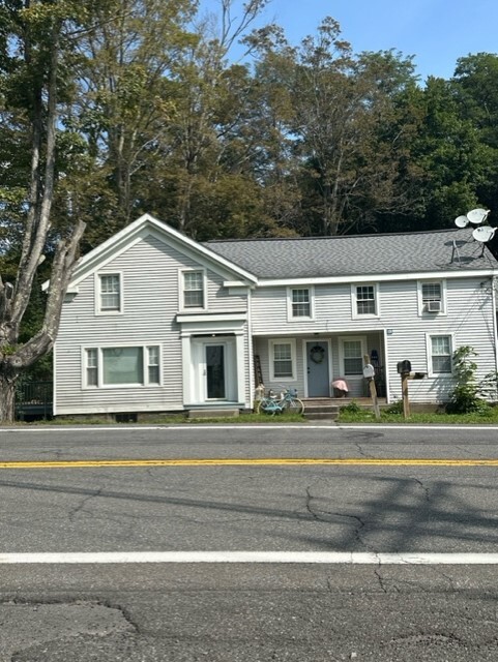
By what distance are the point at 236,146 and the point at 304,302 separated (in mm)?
17764

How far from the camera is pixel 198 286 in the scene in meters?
25.6

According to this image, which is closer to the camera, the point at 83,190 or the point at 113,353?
the point at 113,353

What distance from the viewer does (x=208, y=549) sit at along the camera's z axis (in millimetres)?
5957

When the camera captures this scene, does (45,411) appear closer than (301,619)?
No

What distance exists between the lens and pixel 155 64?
35.7m

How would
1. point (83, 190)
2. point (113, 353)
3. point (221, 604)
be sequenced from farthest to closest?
1. point (83, 190)
2. point (113, 353)
3. point (221, 604)

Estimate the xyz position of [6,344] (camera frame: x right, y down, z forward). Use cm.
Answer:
(-737, 43, 2139)

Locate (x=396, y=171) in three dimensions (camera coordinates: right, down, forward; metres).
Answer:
(9.30, -10.12, 44.47)

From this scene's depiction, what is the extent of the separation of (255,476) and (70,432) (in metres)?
6.60

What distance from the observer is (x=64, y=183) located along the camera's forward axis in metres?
31.6

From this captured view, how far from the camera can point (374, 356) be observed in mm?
26781

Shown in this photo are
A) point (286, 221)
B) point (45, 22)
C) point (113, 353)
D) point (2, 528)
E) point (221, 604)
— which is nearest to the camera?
point (221, 604)

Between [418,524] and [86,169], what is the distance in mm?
23528

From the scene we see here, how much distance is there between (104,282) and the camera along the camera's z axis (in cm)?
2584

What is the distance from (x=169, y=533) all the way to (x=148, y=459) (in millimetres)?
3855

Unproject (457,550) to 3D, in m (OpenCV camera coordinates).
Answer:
(1.74, 1.84, 5.88)

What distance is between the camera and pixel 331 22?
4431 cm

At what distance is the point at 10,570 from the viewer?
544cm

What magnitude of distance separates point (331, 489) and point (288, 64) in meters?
40.2

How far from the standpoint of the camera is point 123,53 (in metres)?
35.3

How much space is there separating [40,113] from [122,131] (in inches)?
459

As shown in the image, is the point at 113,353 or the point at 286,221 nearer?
the point at 113,353
